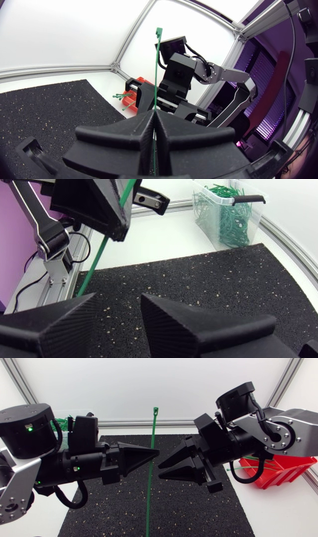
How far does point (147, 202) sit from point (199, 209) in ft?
1.529

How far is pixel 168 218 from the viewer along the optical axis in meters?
0.726

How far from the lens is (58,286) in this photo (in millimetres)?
395

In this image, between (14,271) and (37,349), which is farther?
(14,271)

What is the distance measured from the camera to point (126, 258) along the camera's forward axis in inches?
20.83

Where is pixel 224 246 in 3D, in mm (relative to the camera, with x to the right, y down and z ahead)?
(204, -61, 515)

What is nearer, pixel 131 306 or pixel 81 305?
pixel 81 305

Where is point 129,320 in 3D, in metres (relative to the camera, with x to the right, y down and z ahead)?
(-0.058, 0.108, 0.351)

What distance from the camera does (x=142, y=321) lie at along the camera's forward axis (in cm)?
34.8

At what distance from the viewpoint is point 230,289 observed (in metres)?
0.395

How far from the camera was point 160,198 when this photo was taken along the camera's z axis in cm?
18.1

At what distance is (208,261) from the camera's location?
18.79 inches

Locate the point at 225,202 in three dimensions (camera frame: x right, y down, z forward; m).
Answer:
(0.171, -0.155, 0.394)

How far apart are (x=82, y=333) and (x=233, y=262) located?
469 millimetres

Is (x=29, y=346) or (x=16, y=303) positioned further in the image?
(x=16, y=303)

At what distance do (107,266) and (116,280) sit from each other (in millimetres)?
86

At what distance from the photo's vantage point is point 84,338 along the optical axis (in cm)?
7.4

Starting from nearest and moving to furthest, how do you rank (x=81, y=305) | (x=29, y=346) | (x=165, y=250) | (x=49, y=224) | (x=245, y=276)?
(x=29, y=346)
(x=81, y=305)
(x=49, y=224)
(x=245, y=276)
(x=165, y=250)

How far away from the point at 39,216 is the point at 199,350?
44.2cm

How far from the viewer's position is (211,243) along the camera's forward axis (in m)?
0.563

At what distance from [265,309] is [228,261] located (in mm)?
179

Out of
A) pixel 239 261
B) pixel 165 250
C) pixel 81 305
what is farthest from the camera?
pixel 165 250

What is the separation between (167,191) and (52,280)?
61.2 centimetres
